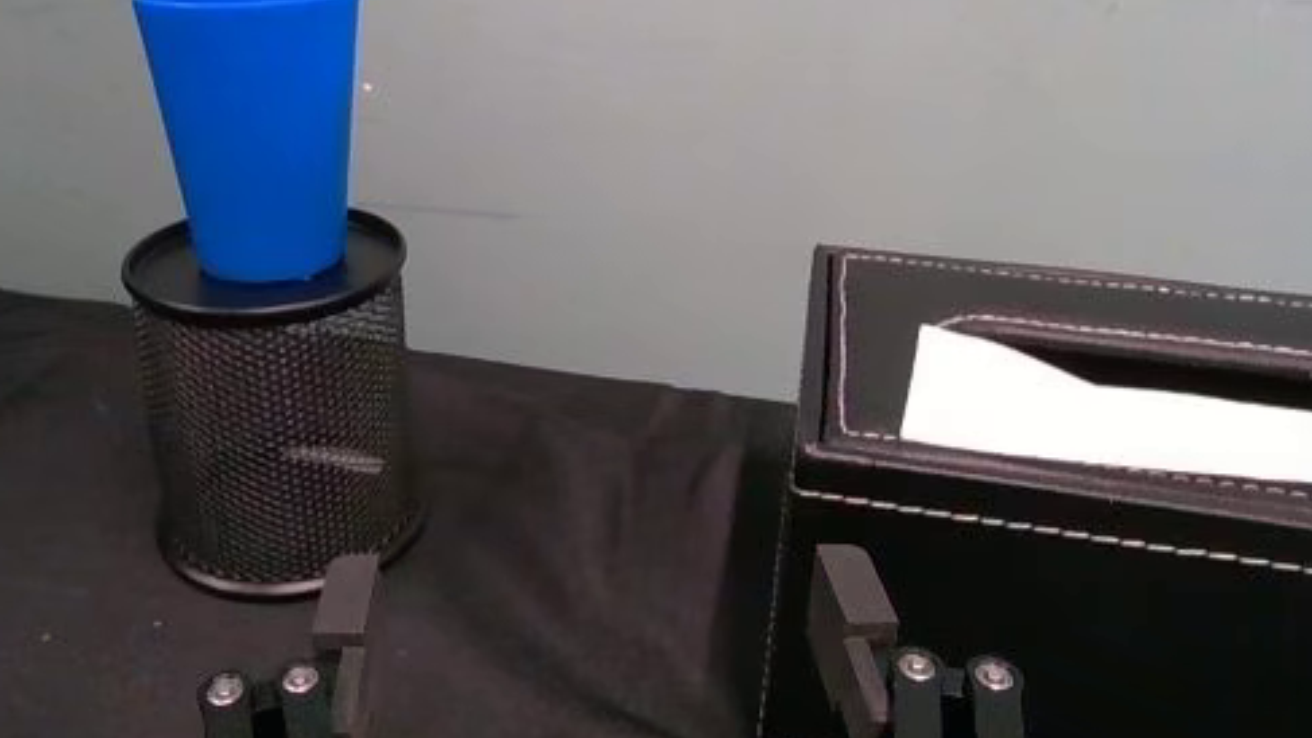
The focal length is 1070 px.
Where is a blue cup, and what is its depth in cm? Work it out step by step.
Position in the image: (254, 49)
Edge pixels: (165, 127), (348, 127)
Span in pixels = 348 - 165 = 183 px
Physical span ≈ 5.0 cm
Depth = focal length × physical span / span in pixels = 1070 × 5.0 / 183 = 29.2 cm
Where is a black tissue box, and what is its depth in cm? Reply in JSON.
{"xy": [1186, 620], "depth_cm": 21.5}
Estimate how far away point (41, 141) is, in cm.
84.4
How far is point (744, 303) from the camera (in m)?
0.741
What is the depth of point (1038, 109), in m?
0.645
